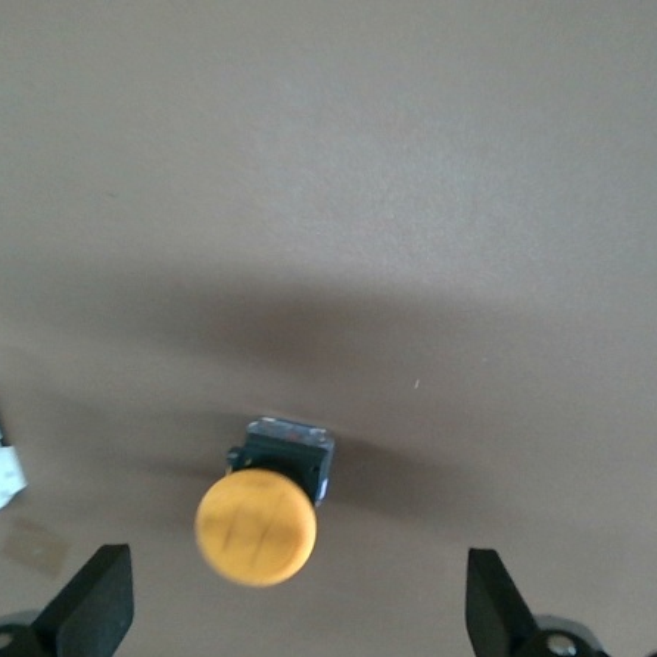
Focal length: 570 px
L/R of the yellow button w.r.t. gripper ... left
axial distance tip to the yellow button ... 16 millimetres
